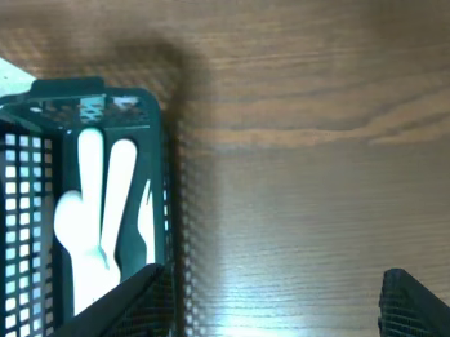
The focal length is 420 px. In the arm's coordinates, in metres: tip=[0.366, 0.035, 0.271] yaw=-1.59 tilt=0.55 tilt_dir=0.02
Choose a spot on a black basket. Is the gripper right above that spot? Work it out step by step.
Black basket: at (40, 116)
Spot straight below the gripper: (283, 222)
Offset right in the image ≈ -0.193 m
Offset up in the image ≈ 0.084 m
Image right, in the arm's axes = (cos(yaw), sin(yaw)) = (cos(-1.59), sin(-1.59)) = (-0.019, -1.000)
Image up, in the arm's axes = (-sin(yaw), cos(yaw)) = (1.000, -0.019)
Move = offset right · image right + offset up · image up = -0.193 · (-0.019, -1.000) + 0.084 · (1.000, -0.019) = (0.088, 0.191) m
New position = tip + move = (0.366, 0.035) + (0.088, 0.191) = (0.454, 0.226) m
Length of the move = √(0.088² + 0.191²) = 0.210 m
Lined up (within 0.02 m)? 0.210 ≥ 0.02, so no
